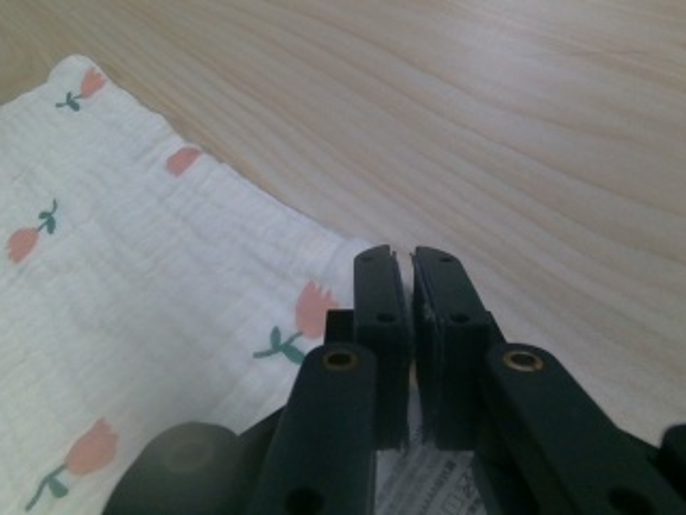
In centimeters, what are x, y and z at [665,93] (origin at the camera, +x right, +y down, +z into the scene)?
(10.6, -5.4, 14.7)

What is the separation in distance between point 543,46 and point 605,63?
24 millimetres

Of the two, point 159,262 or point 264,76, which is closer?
point 159,262

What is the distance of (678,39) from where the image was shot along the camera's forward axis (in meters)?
0.157

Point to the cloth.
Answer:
(123,280)

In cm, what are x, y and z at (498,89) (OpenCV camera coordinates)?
(5.7, -6.2, 16.8)

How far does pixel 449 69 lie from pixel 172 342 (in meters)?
0.142

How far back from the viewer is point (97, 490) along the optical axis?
13.2 cm

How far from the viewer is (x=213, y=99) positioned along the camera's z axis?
212 millimetres

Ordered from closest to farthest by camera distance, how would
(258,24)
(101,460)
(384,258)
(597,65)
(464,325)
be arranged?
(464,325), (384,258), (101,460), (597,65), (258,24)

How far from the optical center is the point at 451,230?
0.144 metres

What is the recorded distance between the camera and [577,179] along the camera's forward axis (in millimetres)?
140

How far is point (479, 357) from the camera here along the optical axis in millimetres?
77

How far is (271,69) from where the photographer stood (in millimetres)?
211

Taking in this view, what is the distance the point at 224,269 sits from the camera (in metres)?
0.160

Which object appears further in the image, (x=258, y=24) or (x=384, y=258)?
(x=258, y=24)

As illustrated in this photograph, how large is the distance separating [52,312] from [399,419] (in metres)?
0.147

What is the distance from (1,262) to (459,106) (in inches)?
7.55
